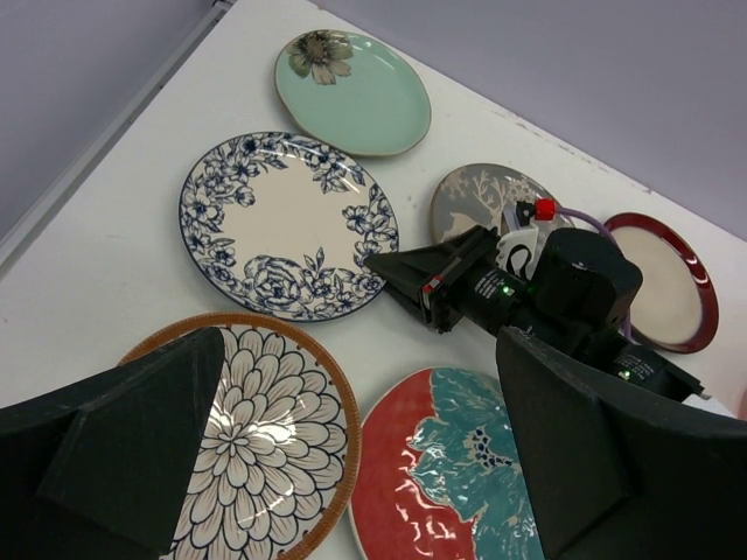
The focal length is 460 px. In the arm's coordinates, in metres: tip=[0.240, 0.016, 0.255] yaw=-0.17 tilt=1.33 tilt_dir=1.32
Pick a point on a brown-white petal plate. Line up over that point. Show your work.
Brown-white petal plate: at (251, 443)
Going straight down, the gripper lands at: (271, 430)
Error right in the picture ≈ -0.015 m
Error up in the picture ≈ -0.012 m
Picture right, in the arm's axes = (cos(yaw), sin(yaw)) = (cos(-0.17), sin(-0.17)) = (0.986, -0.169)
Picture up, in the arm's axes = (-sin(yaw), cos(yaw)) = (0.169, 0.986)
Move = error right × picture right + error up × picture up = -0.015 × (0.986, -0.169) + (-0.012) × (0.169, 0.986) = (-0.017, -0.009) m
Goal = tip + move = (0.240, 0.016) + (-0.017, -0.009) = (0.223, 0.007) m
Length of the move = √((-0.017)² + (-0.009)²) = 0.019 m
Lined up before moving (within 0.02 m)? 0.019 < 0.02, so yes
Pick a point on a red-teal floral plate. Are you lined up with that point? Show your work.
Red-teal floral plate: at (444, 478)
Going straight down, the gripper lands at: (271, 430)
Error right in the picture ≈ 0.154 m
Error up in the picture ≈ -0.035 m
Picture right, in the arm's axes = (cos(yaw), sin(yaw)) = (cos(-0.17), sin(-0.17)) = (0.986, -0.169)
Picture up, in the arm's axes = (-sin(yaw), cos(yaw)) = (0.169, 0.986)
Move = error right × picture right + error up × picture up = 0.154 × (0.986, -0.169) + (-0.035) × (0.169, 0.986) = (0.146, -0.061) m
Goal = tip + move = (0.240, 0.016) + (0.146, -0.061) = (0.386, -0.045) m
Length of the move = √(0.146² + (-0.061)²) = 0.158 m
Lined up (within 0.02 m)? 0.158 ≥ 0.02, so no
